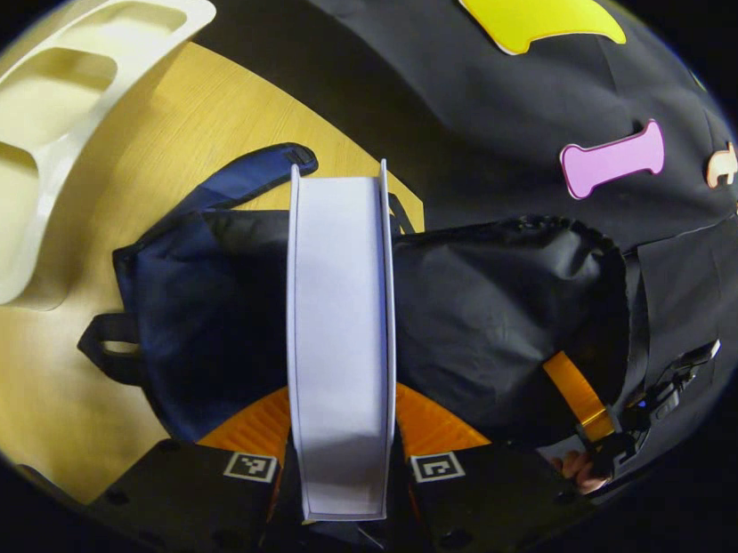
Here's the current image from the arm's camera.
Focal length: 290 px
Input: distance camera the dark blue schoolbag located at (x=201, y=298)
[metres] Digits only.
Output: 0.207
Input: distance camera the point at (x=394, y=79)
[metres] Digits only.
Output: 0.322
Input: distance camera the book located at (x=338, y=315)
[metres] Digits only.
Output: 0.102
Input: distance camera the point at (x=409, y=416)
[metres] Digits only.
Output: 0.104
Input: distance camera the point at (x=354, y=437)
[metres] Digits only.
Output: 0.095
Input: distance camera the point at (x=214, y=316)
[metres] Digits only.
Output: 0.213
